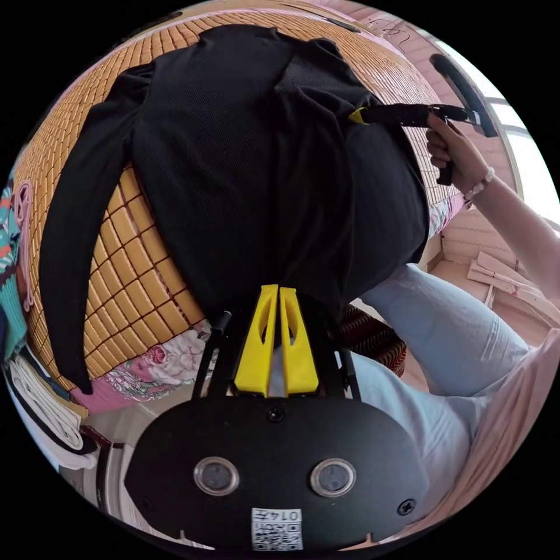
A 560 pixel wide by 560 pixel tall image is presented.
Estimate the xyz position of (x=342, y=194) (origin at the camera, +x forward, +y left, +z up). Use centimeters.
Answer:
(18.6, -7.9, 11.9)

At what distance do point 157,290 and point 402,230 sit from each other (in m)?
0.40

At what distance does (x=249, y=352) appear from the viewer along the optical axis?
0.07m

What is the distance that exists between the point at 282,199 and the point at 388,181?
0.20 metres

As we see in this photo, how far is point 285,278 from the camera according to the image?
7.63 inches

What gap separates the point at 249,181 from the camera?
149mm

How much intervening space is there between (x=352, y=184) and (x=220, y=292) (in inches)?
8.75

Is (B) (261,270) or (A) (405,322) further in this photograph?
(A) (405,322)

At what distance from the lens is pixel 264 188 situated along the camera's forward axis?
0.514 feet

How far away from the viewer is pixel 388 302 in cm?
38.0

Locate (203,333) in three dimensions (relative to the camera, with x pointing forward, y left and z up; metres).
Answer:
(0.192, 0.102, -0.063)

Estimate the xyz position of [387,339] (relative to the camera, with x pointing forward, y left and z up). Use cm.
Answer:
(42.2, -32.3, -16.5)

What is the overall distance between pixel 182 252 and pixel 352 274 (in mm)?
234

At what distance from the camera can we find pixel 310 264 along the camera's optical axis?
0.670 feet

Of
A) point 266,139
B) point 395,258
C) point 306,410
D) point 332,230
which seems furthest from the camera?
point 395,258

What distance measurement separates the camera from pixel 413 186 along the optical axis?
230 mm

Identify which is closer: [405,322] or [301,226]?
[301,226]

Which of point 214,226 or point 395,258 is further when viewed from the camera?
point 395,258

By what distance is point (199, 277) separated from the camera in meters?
0.16

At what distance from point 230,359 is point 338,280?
0.19 metres

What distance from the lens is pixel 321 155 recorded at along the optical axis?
161 millimetres

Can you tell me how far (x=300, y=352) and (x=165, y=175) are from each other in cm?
19.8

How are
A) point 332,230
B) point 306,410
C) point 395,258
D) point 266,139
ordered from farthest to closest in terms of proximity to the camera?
point 395,258 > point 332,230 > point 266,139 > point 306,410
